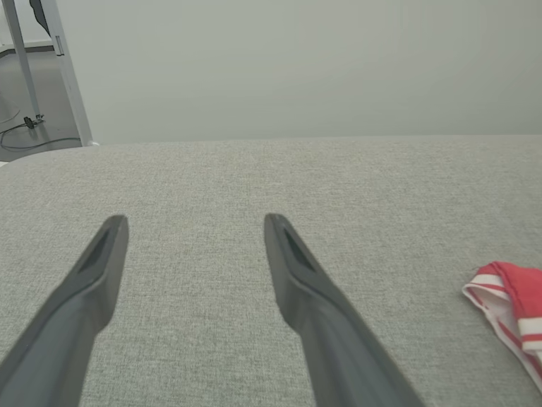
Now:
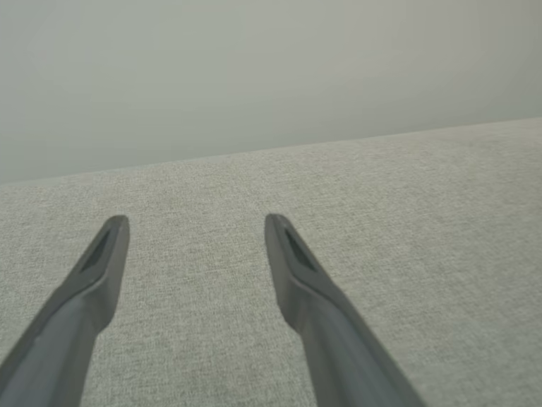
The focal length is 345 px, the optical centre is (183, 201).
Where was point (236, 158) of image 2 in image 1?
[361, 137]
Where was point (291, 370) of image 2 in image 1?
[405, 260]
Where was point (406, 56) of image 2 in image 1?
[536, 60]
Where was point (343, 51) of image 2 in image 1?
[471, 52]
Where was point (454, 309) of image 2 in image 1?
[529, 246]
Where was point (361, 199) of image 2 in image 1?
[470, 174]
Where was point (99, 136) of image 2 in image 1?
[230, 113]
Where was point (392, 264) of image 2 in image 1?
[487, 216]
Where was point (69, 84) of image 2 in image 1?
[214, 67]
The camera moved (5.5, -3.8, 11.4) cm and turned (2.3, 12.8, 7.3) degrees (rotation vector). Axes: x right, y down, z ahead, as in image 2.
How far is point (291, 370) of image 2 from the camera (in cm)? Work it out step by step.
In image 1: (405, 260)
Lens distortion: small
Without the rotation = (405, 260) rotated by (-2.3, -12.8, -7.3) degrees = (315, 246)
Disparity in y = 246 - 370 = -124 px
Pixels from centre = 246 - 201 = 45 px
Depth = (focal length × move down - pixels from centre × move ahead) / disparity = (345 × (-3.8) - 45 × 11.4) / (-124) = (-1311 - 513) / (-124) = -1824 / (-124) = 14.7 cm
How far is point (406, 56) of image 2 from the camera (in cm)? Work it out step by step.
In image 1: (536, 60)
Lens distortion: too large to triangulate
Depth ≈ 51.1 cm
